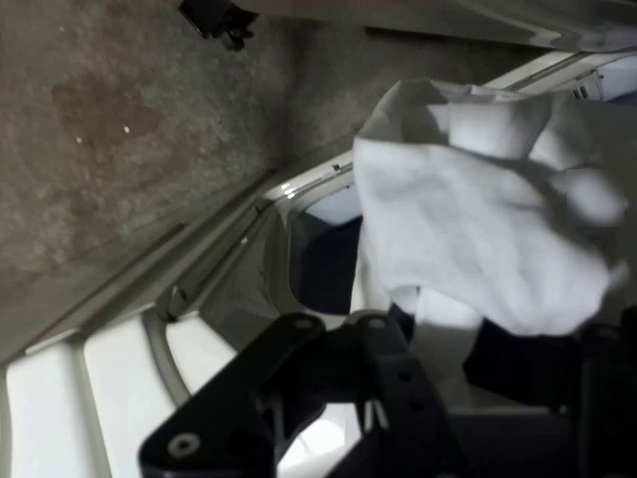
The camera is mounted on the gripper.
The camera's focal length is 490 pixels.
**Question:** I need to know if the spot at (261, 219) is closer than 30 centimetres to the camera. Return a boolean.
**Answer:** false

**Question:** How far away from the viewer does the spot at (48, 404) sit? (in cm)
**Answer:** 32.3 centimetres or so.

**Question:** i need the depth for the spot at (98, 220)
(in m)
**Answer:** The spot at (98, 220) sits about 1.187 metres away.

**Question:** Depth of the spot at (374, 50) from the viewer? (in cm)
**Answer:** Somewhere near 103.5 centimetres.

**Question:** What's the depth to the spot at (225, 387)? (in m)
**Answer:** Depth: 0.102 metres.

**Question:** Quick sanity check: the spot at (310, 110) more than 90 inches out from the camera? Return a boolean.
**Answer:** false

